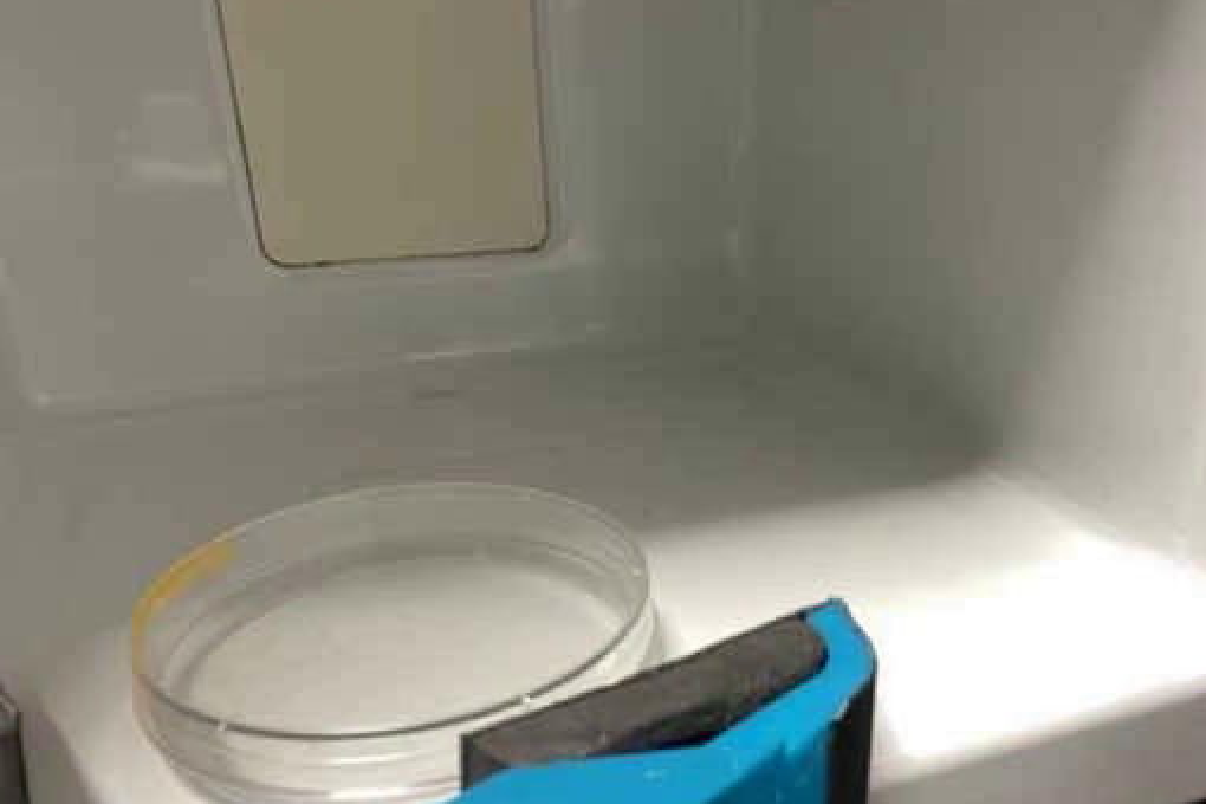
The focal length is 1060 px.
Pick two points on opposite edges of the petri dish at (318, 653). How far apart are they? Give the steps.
Actual size ~ 9.7 cm
Opposite edges: (157, 744), (631, 536)
Size in pixels = sqrt((631 - 157)**2 + (744 - 536)**2) = 518 px
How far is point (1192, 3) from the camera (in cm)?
21.4
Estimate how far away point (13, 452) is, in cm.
34.6
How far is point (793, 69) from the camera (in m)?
0.39
